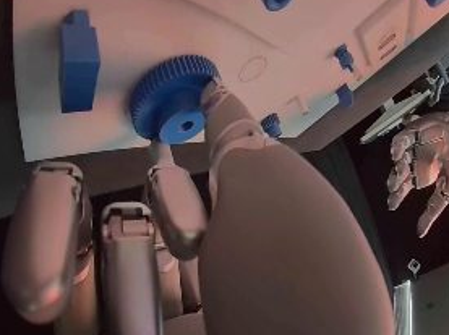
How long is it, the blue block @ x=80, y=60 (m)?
0.030 meters

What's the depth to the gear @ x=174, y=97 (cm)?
11.1 centimeters

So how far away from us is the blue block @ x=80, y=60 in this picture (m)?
0.055 meters

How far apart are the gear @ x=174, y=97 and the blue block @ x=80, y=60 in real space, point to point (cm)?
5.9 centimeters

